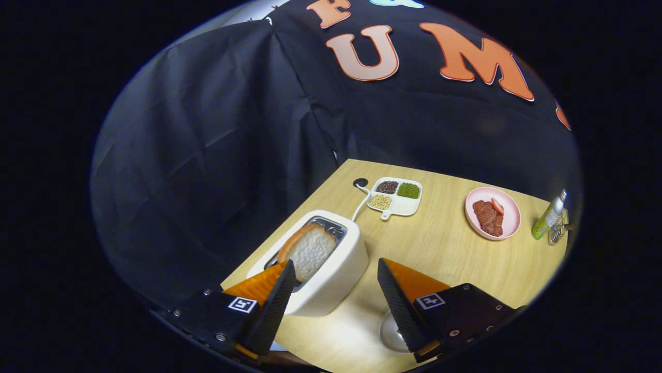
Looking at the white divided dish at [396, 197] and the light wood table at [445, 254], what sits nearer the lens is the light wood table.
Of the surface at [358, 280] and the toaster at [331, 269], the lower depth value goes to the toaster at [331, 269].
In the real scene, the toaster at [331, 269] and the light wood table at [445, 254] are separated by 295 millimetres, point to point.
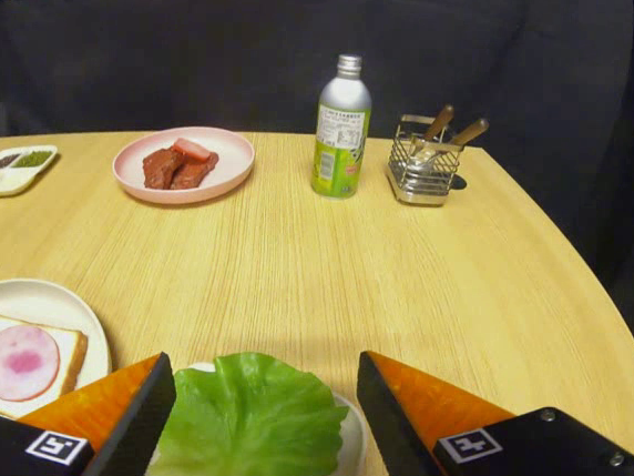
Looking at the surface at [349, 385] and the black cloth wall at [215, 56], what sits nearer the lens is the surface at [349, 385].
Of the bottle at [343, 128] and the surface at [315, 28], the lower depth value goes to the bottle at [343, 128].
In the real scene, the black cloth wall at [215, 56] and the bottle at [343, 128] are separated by 396 millimetres, point to point.
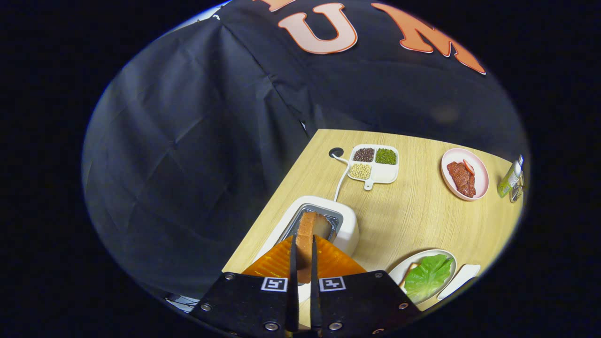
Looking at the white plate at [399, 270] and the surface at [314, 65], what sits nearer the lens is the white plate at [399, 270].
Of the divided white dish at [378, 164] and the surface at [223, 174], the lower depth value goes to the divided white dish at [378, 164].
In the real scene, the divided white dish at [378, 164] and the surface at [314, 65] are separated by 607 millimetres, point to point.
